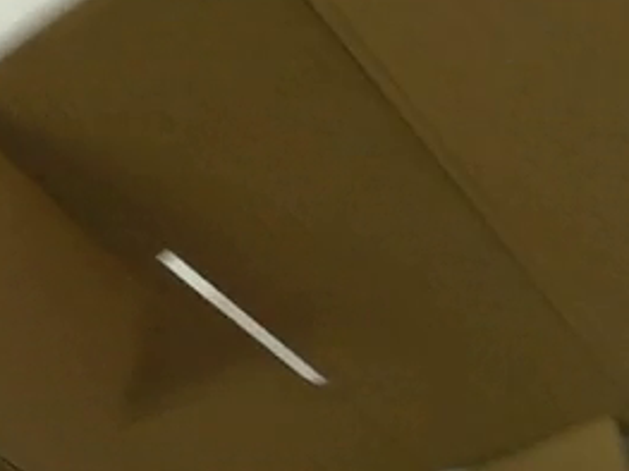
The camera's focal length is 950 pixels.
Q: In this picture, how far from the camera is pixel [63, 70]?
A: 15.7cm
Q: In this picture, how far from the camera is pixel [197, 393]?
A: 23.0cm
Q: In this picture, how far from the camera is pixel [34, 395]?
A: 15.8cm
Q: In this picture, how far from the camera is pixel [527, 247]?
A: 18.8cm
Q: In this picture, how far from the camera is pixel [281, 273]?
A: 19.7cm
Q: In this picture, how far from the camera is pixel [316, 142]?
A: 16.9cm
